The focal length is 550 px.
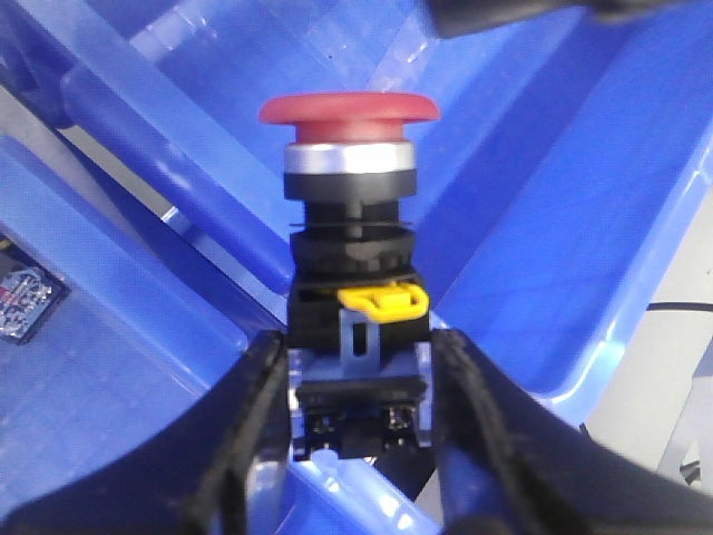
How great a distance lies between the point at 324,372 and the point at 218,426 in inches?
1.50

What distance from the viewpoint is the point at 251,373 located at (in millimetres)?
100

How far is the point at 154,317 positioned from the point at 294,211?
0.171ft

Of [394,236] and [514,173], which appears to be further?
[514,173]

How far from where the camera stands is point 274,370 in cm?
10.5

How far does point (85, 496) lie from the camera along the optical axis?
61 mm

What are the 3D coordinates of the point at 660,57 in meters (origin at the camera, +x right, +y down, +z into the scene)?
(0.198, -0.123, 0.363)

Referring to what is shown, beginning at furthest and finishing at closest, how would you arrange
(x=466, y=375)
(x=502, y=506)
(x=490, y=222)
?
(x=490, y=222) > (x=466, y=375) > (x=502, y=506)

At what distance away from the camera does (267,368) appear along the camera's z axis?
4.05 inches

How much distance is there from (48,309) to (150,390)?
6.3 centimetres

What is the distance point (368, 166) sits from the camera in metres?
0.109

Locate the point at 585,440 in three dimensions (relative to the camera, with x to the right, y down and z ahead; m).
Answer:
(0.031, 0.027, 0.076)

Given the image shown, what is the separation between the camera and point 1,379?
0.264 metres

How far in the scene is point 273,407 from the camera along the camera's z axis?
3.96 inches

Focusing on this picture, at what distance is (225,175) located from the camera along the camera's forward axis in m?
0.170

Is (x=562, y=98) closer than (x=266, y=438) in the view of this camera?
No

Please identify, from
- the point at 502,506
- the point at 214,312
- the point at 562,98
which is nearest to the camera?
the point at 502,506

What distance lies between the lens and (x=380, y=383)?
11.4 cm

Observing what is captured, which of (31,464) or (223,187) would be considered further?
(31,464)

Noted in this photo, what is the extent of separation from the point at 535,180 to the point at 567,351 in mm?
197

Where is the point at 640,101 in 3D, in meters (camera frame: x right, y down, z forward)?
(0.170, -0.086, 0.333)

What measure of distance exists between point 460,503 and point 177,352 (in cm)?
9.1

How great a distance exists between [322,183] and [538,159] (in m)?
0.316
